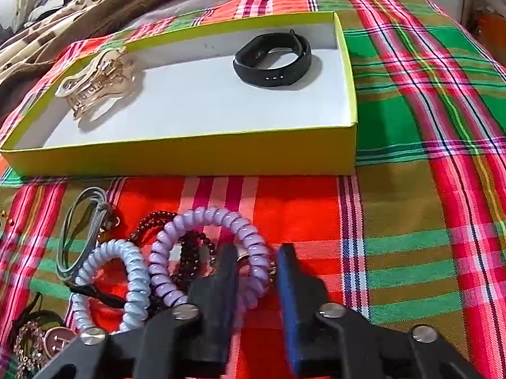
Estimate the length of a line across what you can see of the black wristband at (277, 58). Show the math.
Actual span ≈ 5.8 cm
Edges: (233, 65), (311, 54)
Span in the image = √((311 - 233)² + (65 - 54)²) = 79 px
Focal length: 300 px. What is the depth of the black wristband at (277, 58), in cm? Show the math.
Depth = focal length · actual span / span in the image = 300 · 5.8 / 79 = 22.0 cm
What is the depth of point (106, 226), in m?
0.16
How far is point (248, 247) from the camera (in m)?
0.12
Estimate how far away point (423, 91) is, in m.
0.18
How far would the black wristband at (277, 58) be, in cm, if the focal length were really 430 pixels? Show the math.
Depth = focal length · actual span / span in the image = 430 · 5.8 / 79 = 31.6 cm
